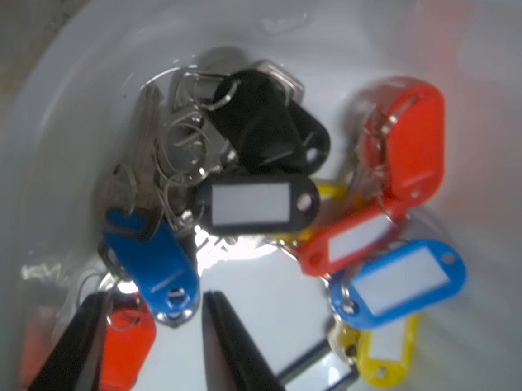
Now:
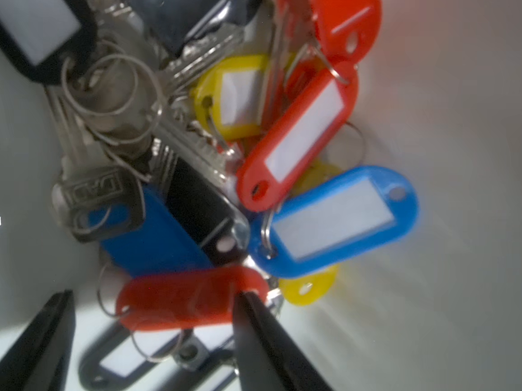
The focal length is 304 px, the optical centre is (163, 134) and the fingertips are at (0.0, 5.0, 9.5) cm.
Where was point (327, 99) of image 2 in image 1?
[380, 222]
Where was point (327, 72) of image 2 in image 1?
[381, 204]
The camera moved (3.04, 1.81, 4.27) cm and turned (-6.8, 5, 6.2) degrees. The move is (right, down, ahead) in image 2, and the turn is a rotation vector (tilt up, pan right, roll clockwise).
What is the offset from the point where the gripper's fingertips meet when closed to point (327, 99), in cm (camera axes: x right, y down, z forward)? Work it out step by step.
Match in image 1: (380, 222)
Lens distortion: small, but non-square pixels can throw off triangulation
Estimated depth: about 8.4 cm
Right of the camera = (x - centre x) * depth / focal length = (327 - 163) * 8.4 / 304 = 4.5 cm
Down from the camera = (y - centre y) * depth / focal length = (99 - 134) * 8.4 / 304 = -1.0 cm
From the fingertips = (right, down, depth) - fingertips = (4.5, -1.0, 8.4) - (0.0, 5.0, 9.5) = (4.5, -6.0, -1.1) cm
Between the fingers? no
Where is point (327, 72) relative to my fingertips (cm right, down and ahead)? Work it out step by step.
Match in image 1: (381, 204)
Lens distortion: small, but non-square pixels can throw off triangulation
Estimated depth: about 8.2 cm
Right of the camera = (x - centre x) * depth / focal length = (327 - 163) * 8.2 / 304 = 4.4 cm
Down from the camera = (y - centre y) * depth / focal length = (72 - 134) * 8.2 / 304 = -1.7 cm
From the fingertips = (right, down, depth) - fingertips = (4.4, -1.7, 8.2) - (0.0, 5.0, 9.5) = (4.4, -6.7, -1.3) cm
Between the fingers? no
